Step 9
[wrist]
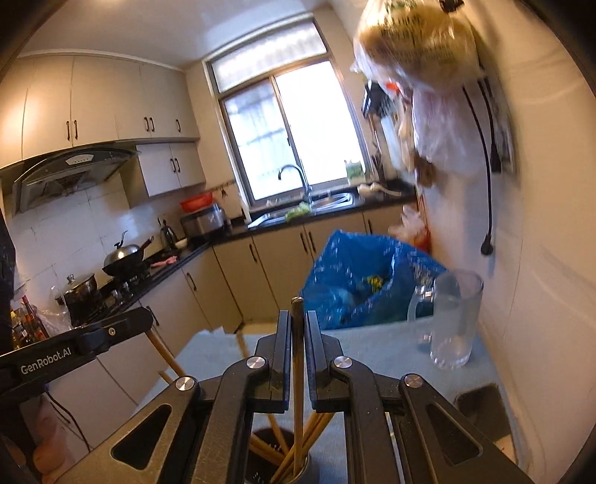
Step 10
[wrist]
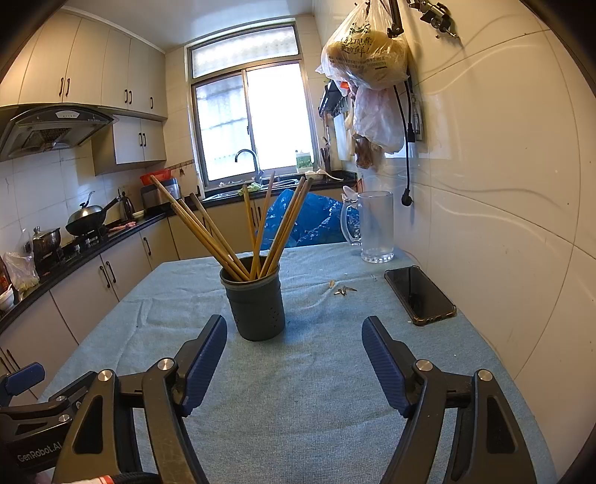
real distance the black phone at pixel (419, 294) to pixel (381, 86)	0.57 meters
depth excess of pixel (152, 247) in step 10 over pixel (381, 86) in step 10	0.89 meters
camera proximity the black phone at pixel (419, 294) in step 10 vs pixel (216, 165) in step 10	the black phone at pixel (419, 294) in step 10
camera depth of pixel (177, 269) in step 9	1.28 meters
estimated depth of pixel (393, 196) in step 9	1.20 meters
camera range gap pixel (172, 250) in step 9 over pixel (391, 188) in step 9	0.31 meters
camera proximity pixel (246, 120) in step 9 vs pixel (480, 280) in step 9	pixel (480, 280) in step 9
